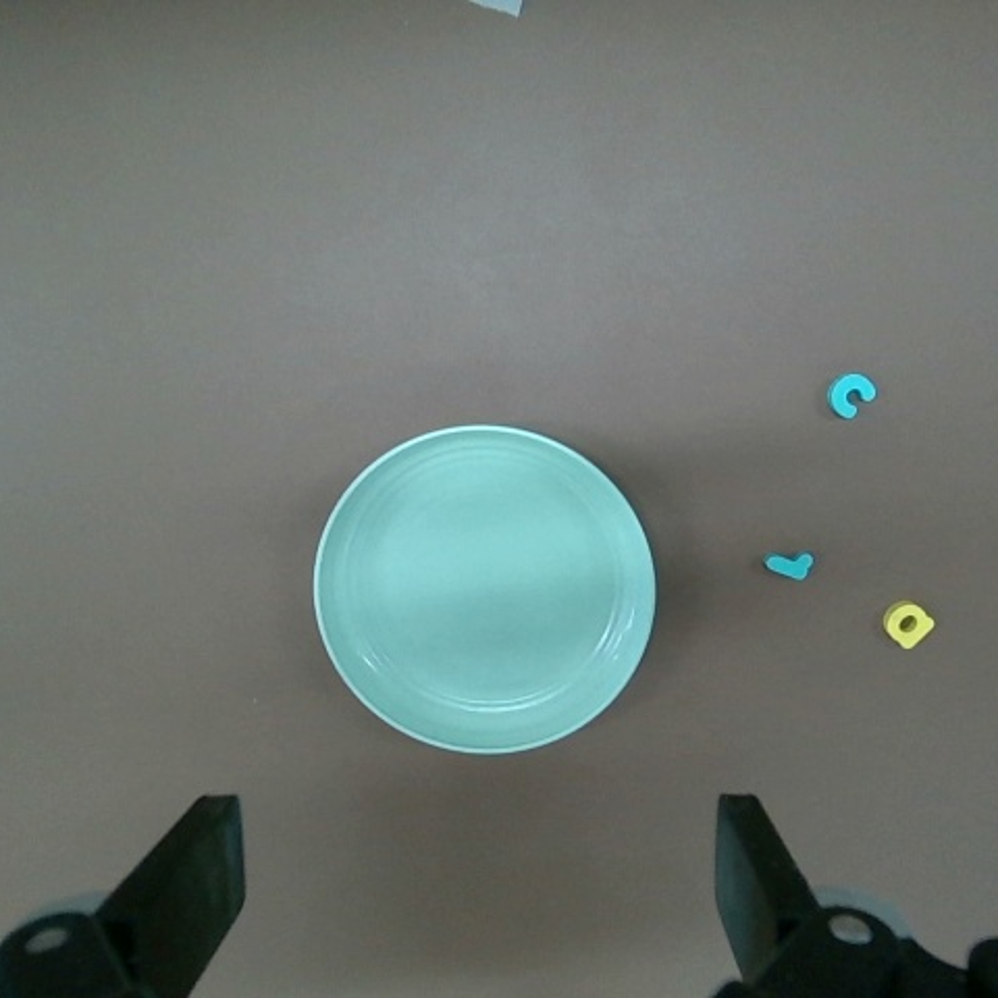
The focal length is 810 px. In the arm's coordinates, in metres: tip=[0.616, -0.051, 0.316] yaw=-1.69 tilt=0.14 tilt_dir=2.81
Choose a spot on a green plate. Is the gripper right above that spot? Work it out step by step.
Green plate: at (487, 572)
Going straight down, the gripper lands at: (530, 494)
Gap right in the image ~ -0.026 m
Gap up in the image ~ -0.048 m
Image right, in the arm's axes = (cos(yaw), sin(yaw)) = (cos(-1.69), sin(-1.69)) = (-0.119, -0.993)
Image up, in the arm's axes = (-sin(yaw), cos(yaw)) = (0.993, -0.119)
Move = gap right * image right + gap up * image up = -0.026 * (-0.119, -0.993) + (-0.048) * (0.993, -0.119) = (-0.045, 0.032) m
Target = tip + move = (0.616, -0.051) + (-0.045, 0.032) = (0.571, -0.019) m
Distance to move = sqrt((-0.045)**2 + 0.032**2) = 0.055 m
Lined up (within 0.02 m)? 0.055 >= 0.02, so no
